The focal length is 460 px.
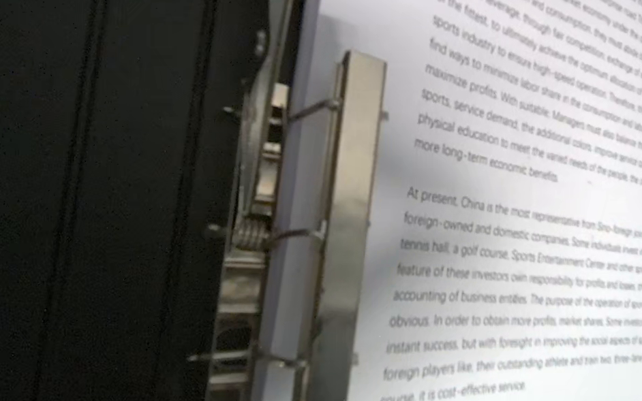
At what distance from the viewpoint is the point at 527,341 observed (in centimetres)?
14.0

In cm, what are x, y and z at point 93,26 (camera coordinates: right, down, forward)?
(-4.3, -3.2, 9.9)

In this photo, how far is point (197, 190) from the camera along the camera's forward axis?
0.349 feet

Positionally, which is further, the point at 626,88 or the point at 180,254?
the point at 626,88

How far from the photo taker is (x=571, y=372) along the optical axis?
0.488 ft

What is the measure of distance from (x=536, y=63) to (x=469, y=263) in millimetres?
64

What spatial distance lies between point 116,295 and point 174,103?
0.124ft

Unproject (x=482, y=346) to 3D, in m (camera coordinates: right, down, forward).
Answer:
(0.049, 0.041, 0.134)

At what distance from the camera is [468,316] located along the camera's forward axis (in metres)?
0.131

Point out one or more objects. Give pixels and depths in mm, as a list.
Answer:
- top white paper sheet (509,216): 135 mm

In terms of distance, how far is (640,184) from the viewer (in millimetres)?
159

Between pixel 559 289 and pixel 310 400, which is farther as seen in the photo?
pixel 559 289

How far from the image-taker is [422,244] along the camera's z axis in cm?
12.4

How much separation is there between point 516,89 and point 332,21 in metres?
0.063

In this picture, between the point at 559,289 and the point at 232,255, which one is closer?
the point at 232,255

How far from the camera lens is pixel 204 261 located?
0.107 m

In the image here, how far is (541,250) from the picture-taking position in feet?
0.462

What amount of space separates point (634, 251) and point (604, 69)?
0.067 metres
